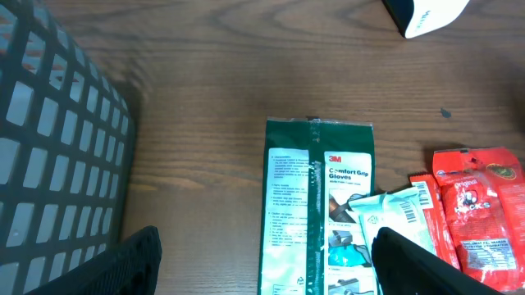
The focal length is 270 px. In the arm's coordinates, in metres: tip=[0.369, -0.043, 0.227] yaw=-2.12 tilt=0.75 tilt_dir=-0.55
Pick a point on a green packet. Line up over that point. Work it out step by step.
Green packet: at (316, 214)
Spot straight below the gripper: (263, 231)
Error right in the image ≈ 0.062 m
Error up in the image ≈ 0.020 m
Image right, in the arm's axes = (cos(yaw), sin(yaw)) = (cos(-2.12), sin(-2.12)) = (-0.522, -0.853)
Image up, in the arm's axes = (-sin(yaw), cos(yaw)) = (0.853, -0.522)
Move = error right · image right + error up · image up = 0.062 · (-0.522, -0.853) + 0.020 · (0.853, -0.522) = (-0.015, -0.063) m
Target = tip + move = (0.369, -0.043) + (-0.015, -0.063) = (0.354, -0.106) m
Distance to move = √((-0.015)² + (-0.063)²) = 0.065 m
Lined up before the move (within 0.02 m)? 0.065 ≥ 0.02, so no
